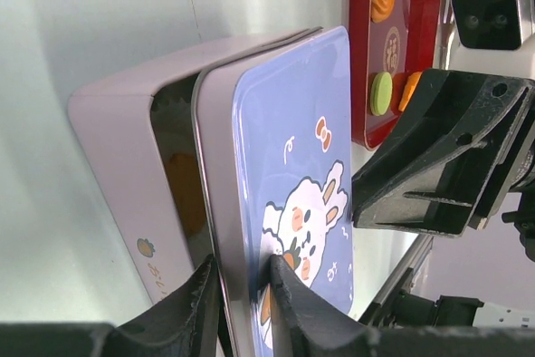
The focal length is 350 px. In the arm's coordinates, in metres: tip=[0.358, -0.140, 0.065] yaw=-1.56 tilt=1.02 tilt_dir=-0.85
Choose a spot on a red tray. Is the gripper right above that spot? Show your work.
Red tray: pixel (396, 45)
Going straight down, the gripper lands at: (157, 234)
Gap right in the image ≈ 0.356 m
Gap up in the image ≈ 0.136 m
Image right, in the arm's axes = (cos(yaw), sin(yaw)) = (cos(-1.56), sin(-1.56)) = (0.011, -1.000)
Image up, in the arm's axes = (-sin(yaw), cos(yaw)) = (1.000, 0.011)
Move = gap right × image right + gap up × image up = 0.356 × (0.011, -1.000) + 0.136 × (1.000, 0.011) = (0.140, -0.355) m
Goal = tip + move = (0.358, -0.140) + (0.140, -0.355) = (0.498, -0.495) m
Distance to move = √(0.140² + (-0.355)²) = 0.382 m
Lined up (within 0.02 m)? 0.382 ≥ 0.02, so no
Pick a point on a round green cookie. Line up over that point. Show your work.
Round green cookie: pixel (381, 92)
Going straight down, the gripper lands at: (157, 234)
Gap right in the image ≈ 0.289 m
Gap up in the image ≈ 0.081 m
Image right, in the arm's axes = (cos(yaw), sin(yaw)) = (cos(-1.56), sin(-1.56)) = (0.011, -1.000)
Image up, in the arm's axes = (-sin(yaw), cos(yaw)) = (1.000, 0.011)
Move = gap right × image right + gap up × image up = 0.289 × (0.011, -1.000) + 0.081 × (1.000, 0.011) = (0.084, -0.288) m
Goal = tip + move = (0.358, -0.140) + (0.084, -0.288) = (0.442, -0.428) m
Distance to move = √(0.084² + (-0.288)²) = 0.300 m
Already lined up (within 0.02 m)? 0.300 ≥ 0.02, so no
